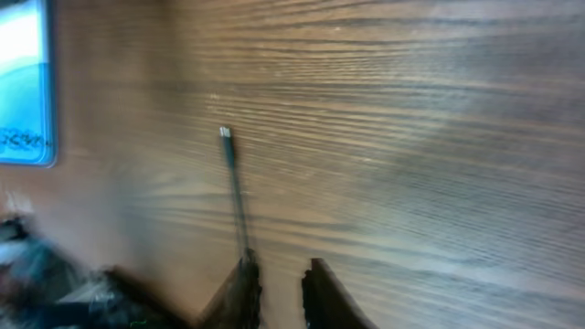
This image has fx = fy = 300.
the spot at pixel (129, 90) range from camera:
302 mm
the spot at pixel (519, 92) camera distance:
130 mm
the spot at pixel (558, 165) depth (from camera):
130 mm
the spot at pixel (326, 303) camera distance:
63 mm
